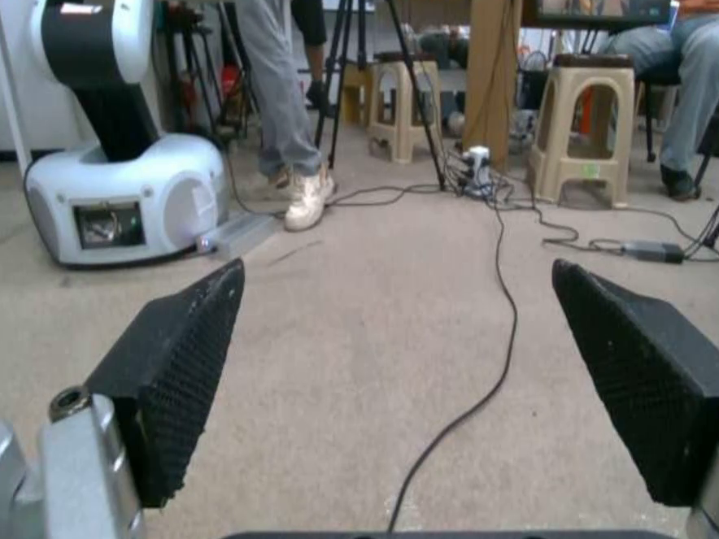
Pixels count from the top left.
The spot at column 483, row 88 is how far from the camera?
The spot at column 483, row 88 sits about 1.90 meters away.
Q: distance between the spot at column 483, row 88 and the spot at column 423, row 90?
My estimate is 0.29 meters.
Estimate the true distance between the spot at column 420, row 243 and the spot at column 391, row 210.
They're about 0.24 meters apart.
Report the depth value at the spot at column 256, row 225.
1.17 meters or so.
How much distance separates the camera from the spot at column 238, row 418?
Depth: 0.65 meters.
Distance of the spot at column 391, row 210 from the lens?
Roughly 1.42 meters.
